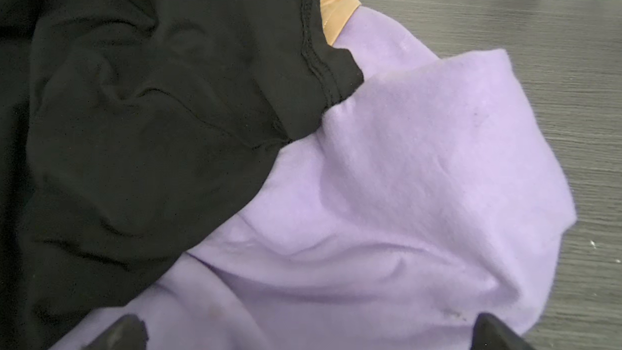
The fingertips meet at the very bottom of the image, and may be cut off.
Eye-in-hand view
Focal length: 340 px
How far left/right must the TCP travel to sit in line with the tan cloth at 339,3? Round it. -> About 3 centimetres to the right, I think.
From the wrist camera's point of view, how high or low is the tan cloth at 339,3 relative to the gripper's aim? Round it. -> The tan cloth at 339,3 is 6 centimetres up.
What left-right shift would put the TCP in line with the black cloth at 106,68? Round it. -> Something like 10 centimetres to the left.
Robot self-check: advance 8 centimetres in gripper direction; still short of the lilac cloth at 309,318? -> no
Is the arm lined up on the lilac cloth at 309,318, give or take 2 centimetres? -> no
In the image, to point at the black cloth at 106,68, up or down for the end effector? -> It has to go up to point at the black cloth at 106,68.
